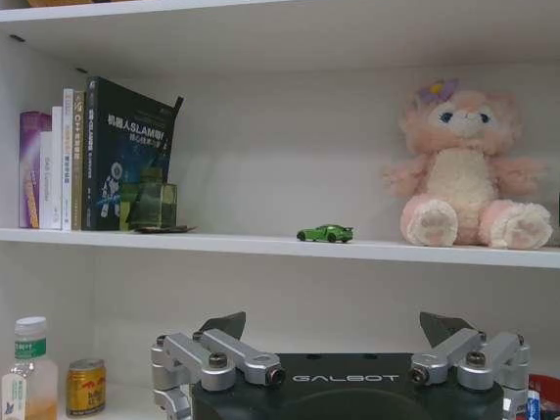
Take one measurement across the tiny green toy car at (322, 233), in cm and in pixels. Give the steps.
Physical span ~ 7.7 cm
Edges: (298, 233), (352, 233)
Apparent span = 352 - 298 = 54 px
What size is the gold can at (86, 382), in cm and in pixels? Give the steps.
Physical span ~ 9.8 cm
Edges: (86, 359), (86, 415)
Apparent span = 415 - 359 = 56 px
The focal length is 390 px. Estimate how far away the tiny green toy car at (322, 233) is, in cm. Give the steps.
Depth = focal length * physical span / apparent span = 390 * 7.7 / 54 = 55.6 cm
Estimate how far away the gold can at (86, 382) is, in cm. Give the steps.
Depth = focal length * physical span / apparent span = 390 * 9.8 / 56 = 68.3 cm
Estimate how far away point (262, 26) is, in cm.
58.1
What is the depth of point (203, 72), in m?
0.773
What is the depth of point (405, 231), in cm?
52.2
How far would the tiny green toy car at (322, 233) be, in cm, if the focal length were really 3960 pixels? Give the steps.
Depth = focal length * physical span / apparent span = 3960 * 7.7 / 54 = 564.7 cm
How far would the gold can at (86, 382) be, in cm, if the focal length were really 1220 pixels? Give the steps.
Depth = focal length * physical span / apparent span = 1220 * 9.8 / 56 = 213.5 cm
